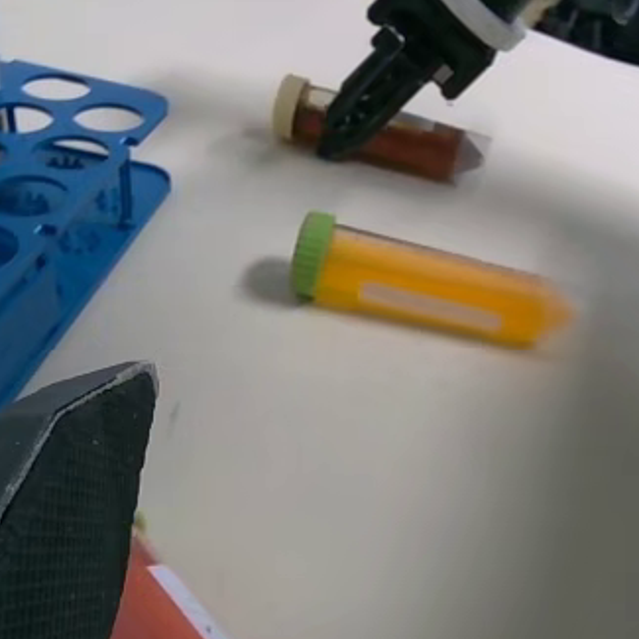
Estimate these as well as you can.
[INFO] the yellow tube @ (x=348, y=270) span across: 3.0 centimeters
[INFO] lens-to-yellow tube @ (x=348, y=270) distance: 29.7 centimeters
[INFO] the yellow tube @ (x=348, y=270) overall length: 10.6 centimeters
